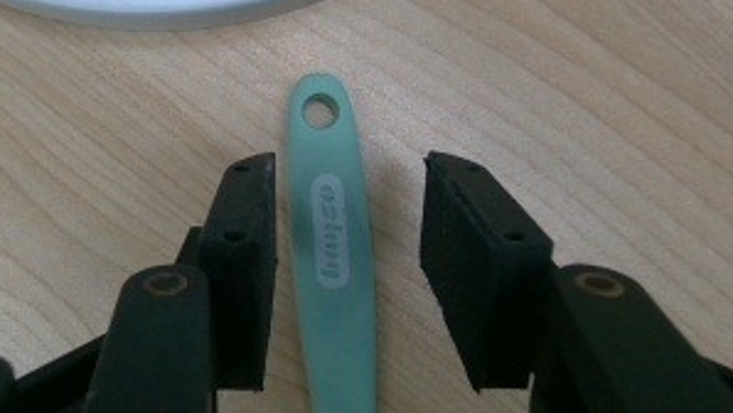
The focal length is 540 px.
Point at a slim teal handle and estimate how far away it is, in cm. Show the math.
Position in the image: (330, 239)
Opposite edges: (293, 269), (371, 263)
Span in the image = √((371 - 293)² + (269 - 263)²) = 78 px
Physical span ≈ 1.8 cm
Distance = focal length × physical span / span in the image = 540 × 1.8 / 78 = 12.5 cm
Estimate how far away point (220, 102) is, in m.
0.125
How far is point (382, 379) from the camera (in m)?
0.126
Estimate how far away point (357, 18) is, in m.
0.125
